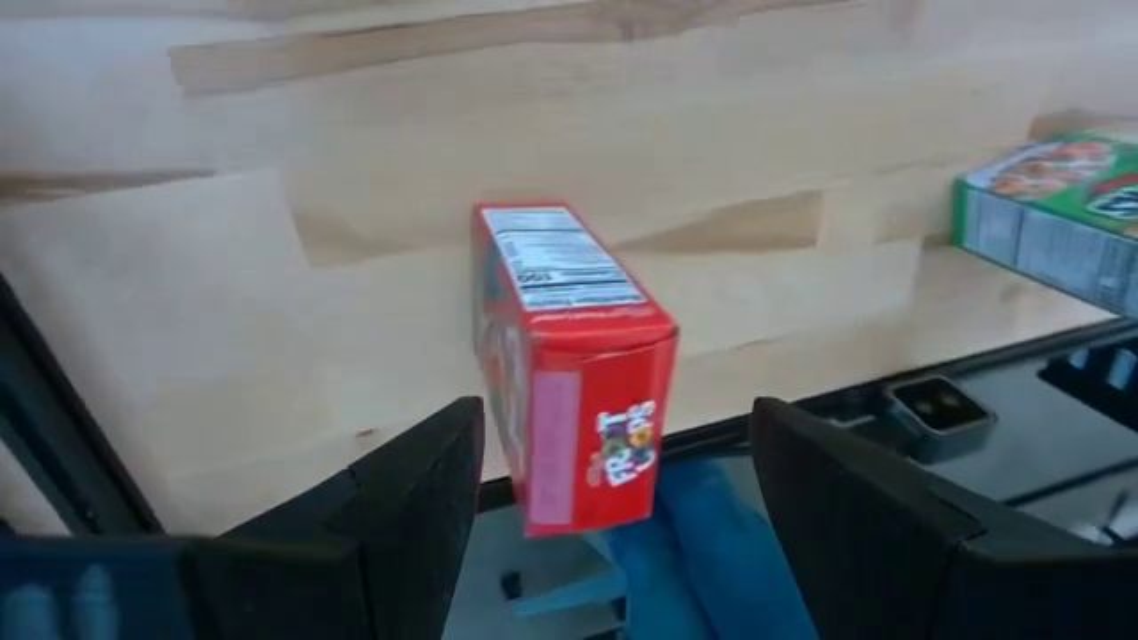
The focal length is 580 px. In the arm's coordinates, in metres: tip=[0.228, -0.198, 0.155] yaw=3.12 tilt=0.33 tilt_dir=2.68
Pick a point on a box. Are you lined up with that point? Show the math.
Box: at (575, 331)
Spot straight below the gripper: (540, 288)
Gap right in the picture ≈ 0.005 m
Gap up in the picture ≈ -0.004 m
Picture right, in the arm's axes = (cos(yaw), sin(yaw)) = (cos(3.12), sin(3.12)) = (-1.000, 0.022)
Picture up, in the arm's axes = (-sin(yaw), cos(yaw)) = (-0.022, -1.000)
Move = gap right * picture right + gap up * picture up = 0.005 * (-1.000, 0.022) + (-0.004) * (-0.022, -1.000) = (-0.005, 0.004) m
New position = tip + move = (0.228, -0.198) + (-0.005, 0.004) = (0.223, -0.194) m
Length of the move = sqrt((-0.005)^2 + 0.004^2) = 0.006 m
Lined up (within 0.02 m)? 0.006 < 0.02, so yes
